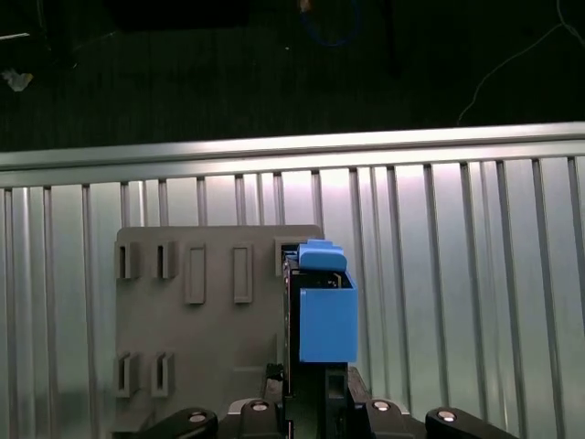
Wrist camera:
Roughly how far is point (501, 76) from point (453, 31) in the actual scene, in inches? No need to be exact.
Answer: about 9 in
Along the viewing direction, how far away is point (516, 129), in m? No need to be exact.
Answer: about 0.38 m
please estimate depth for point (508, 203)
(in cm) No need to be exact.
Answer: about 38 cm
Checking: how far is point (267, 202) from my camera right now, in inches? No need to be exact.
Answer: about 15 in
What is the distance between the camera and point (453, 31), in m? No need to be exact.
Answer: about 1.20 m
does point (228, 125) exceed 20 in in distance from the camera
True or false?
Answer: true
